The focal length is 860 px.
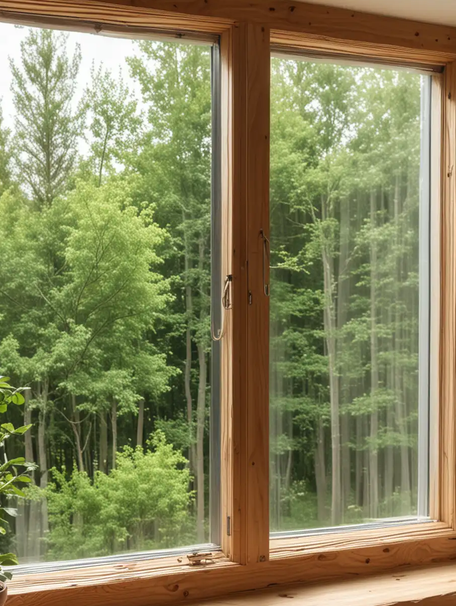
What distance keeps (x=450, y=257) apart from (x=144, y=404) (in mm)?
1083

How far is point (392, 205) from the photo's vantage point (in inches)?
104

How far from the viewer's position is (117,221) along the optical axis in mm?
2209

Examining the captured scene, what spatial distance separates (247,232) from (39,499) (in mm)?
881

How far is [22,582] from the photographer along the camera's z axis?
6.73ft

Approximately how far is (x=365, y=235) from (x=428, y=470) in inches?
30.1

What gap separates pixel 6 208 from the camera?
209 centimetres

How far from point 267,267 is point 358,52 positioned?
0.72 metres

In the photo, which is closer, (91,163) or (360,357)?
(91,163)

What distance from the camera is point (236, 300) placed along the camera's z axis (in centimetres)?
232

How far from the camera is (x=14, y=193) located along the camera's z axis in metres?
2.11

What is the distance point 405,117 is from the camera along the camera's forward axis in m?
2.67

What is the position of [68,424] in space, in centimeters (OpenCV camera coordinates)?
(-41, 31, 216)

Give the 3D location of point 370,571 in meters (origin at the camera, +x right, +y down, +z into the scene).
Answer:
(0.42, 0.78, 2.48)

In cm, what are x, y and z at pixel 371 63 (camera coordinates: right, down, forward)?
(43, -72, 259)

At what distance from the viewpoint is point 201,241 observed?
2327 millimetres

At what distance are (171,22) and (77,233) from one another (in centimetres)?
61

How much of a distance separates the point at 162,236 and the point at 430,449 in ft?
3.64

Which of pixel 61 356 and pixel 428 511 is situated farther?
pixel 428 511

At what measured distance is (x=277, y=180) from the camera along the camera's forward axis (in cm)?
243
